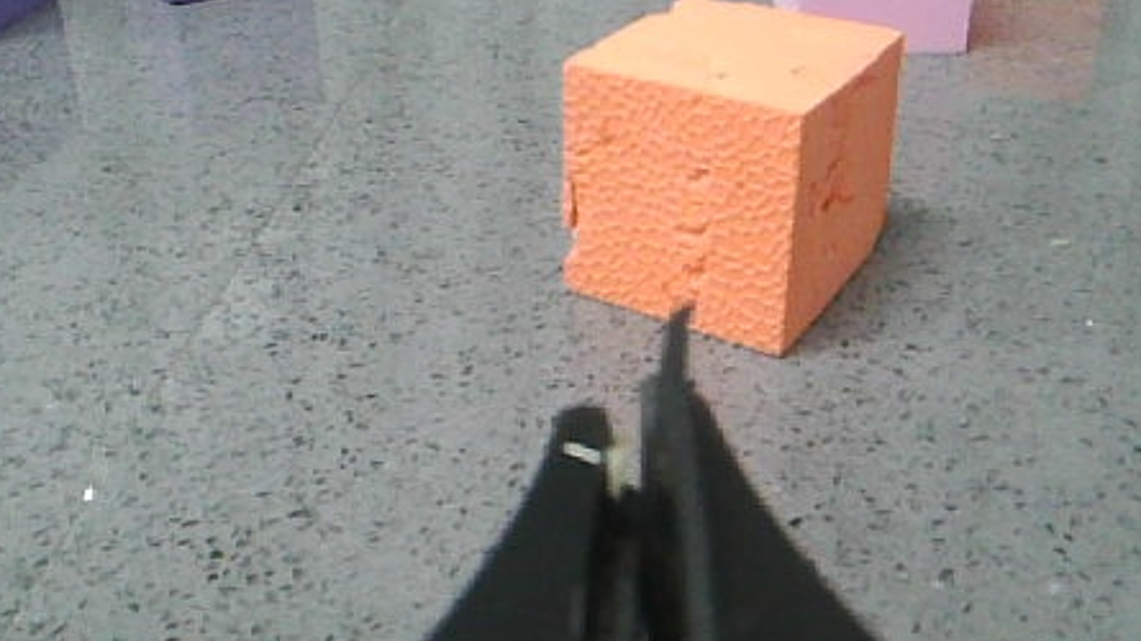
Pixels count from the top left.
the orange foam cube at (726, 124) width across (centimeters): 8.2
